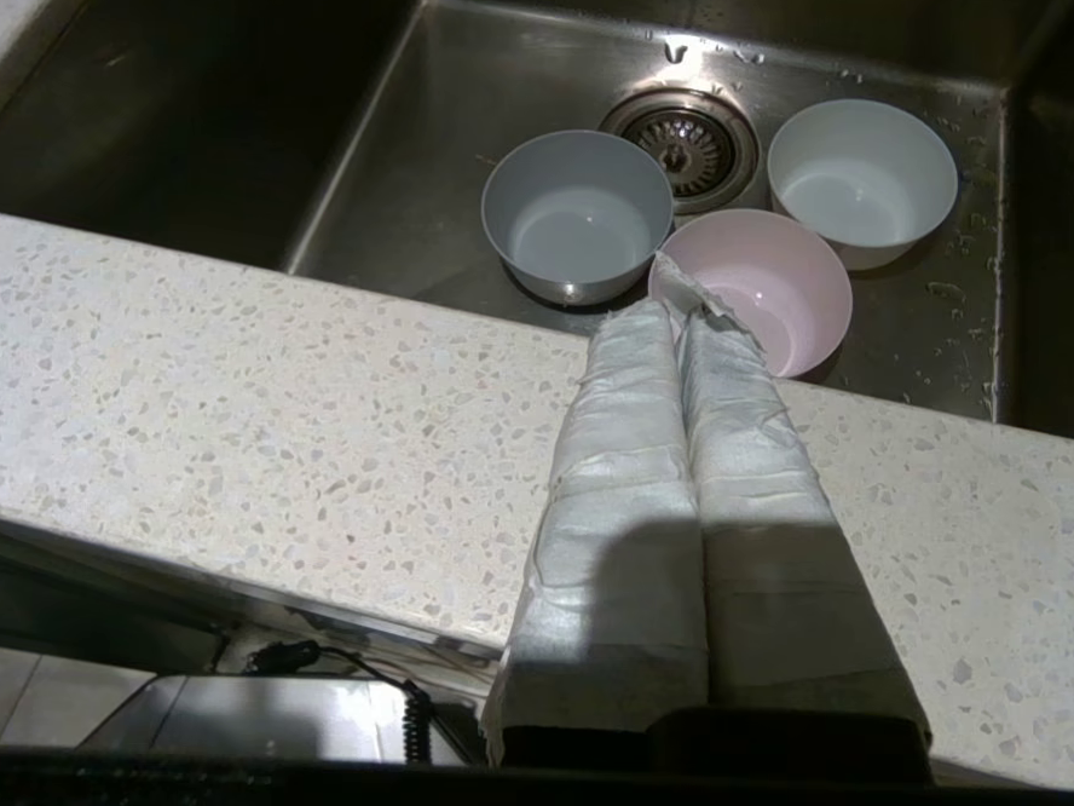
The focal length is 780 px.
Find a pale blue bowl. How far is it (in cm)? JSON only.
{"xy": [577, 211], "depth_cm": 53.0}
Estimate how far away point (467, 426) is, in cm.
23.0
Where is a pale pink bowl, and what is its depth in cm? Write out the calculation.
Location: (762, 285)
Edges: (677, 228), (844, 337)
Size in pixels = sqrt((844 - 677)**2 + (337 - 228)**2) = 199 px
Physical size ~ 12.1 cm
Distance from the camera = focal length * physical size / size in pixels = 780 * 12.1 / 199 = 47.4 cm
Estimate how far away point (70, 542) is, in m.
0.23
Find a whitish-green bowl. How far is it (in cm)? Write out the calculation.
Location: (861, 173)
Edges: (795, 113), (928, 233)
Size in pixels = sqrt((928 - 795)**2 + (233 - 113)**2) = 179 px
Physical size ~ 12.0 cm
Distance from the camera = focal length * physical size / size in pixels = 780 * 12.0 / 179 = 52.3 cm
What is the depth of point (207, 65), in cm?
41.9
